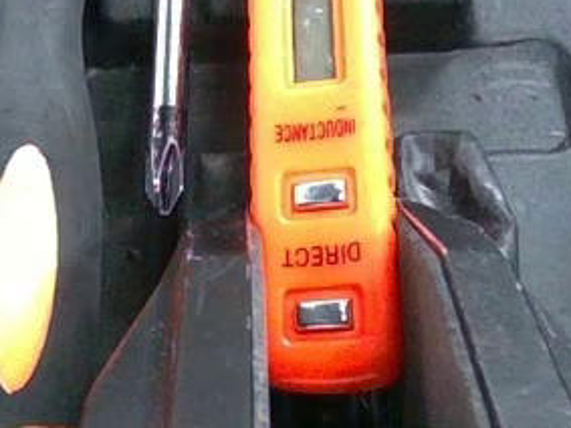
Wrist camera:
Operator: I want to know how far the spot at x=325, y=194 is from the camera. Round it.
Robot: It's 4 inches away.
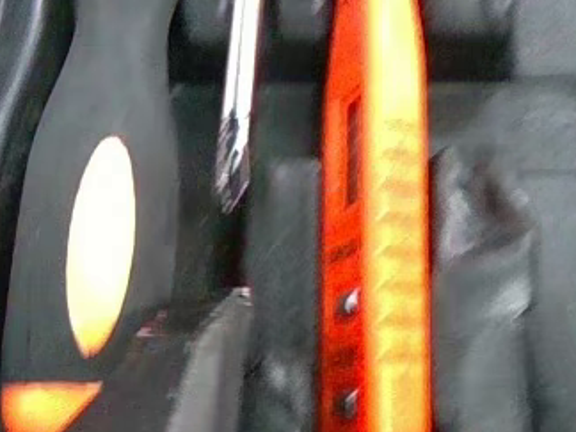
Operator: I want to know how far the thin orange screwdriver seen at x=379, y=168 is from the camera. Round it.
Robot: It's 4 inches away.
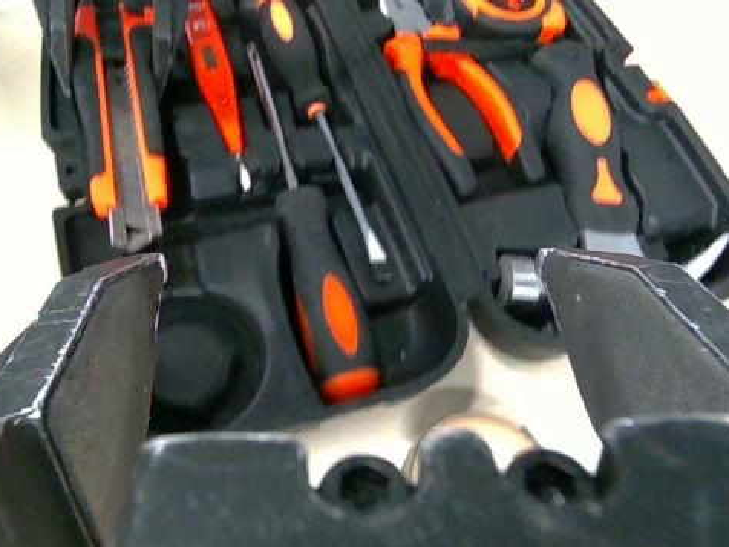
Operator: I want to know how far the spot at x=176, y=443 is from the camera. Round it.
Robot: It's 2 inches away.
